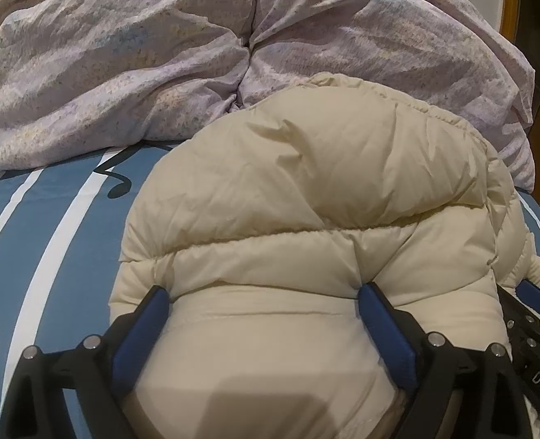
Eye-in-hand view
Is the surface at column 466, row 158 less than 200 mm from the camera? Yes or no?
Yes

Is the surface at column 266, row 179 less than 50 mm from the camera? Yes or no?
No

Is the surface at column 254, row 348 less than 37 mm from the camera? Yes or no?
No

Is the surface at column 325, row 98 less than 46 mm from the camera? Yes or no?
No

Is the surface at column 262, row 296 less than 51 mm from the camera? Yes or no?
No

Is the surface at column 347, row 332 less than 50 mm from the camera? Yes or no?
No

